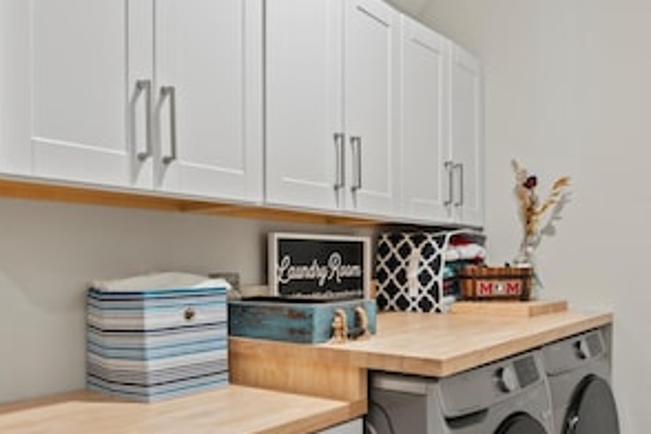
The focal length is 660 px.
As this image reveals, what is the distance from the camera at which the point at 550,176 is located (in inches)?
118

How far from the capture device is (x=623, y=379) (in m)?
2.74

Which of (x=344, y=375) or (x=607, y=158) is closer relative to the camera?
(x=344, y=375)

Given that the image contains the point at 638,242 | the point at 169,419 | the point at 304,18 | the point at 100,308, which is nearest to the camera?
the point at 169,419

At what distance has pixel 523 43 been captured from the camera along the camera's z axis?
3.10m

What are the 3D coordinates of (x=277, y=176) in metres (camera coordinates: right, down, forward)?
(-0.14, -0.11, 1.95)

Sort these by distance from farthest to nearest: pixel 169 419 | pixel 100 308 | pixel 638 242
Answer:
pixel 638 242, pixel 100 308, pixel 169 419

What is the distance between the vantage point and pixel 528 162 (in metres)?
3.05

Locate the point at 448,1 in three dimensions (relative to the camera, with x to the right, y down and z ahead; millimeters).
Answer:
(571, -1010, 3304)

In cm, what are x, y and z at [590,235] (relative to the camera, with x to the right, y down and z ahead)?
(109, 9, 286)

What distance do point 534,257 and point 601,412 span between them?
2.48 feet

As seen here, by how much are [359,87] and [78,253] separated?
1.13m

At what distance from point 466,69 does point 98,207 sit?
1.87m

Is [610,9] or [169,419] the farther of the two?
[610,9]

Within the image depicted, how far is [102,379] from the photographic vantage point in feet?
5.44

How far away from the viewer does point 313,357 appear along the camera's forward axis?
169 cm

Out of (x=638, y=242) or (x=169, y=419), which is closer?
(x=169, y=419)

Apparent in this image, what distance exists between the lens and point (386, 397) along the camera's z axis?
1.62 meters

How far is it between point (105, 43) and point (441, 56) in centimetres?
173

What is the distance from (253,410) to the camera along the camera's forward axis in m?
1.49

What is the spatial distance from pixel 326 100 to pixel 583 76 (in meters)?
1.34

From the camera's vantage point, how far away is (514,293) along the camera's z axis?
277 centimetres

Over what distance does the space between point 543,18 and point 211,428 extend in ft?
8.05
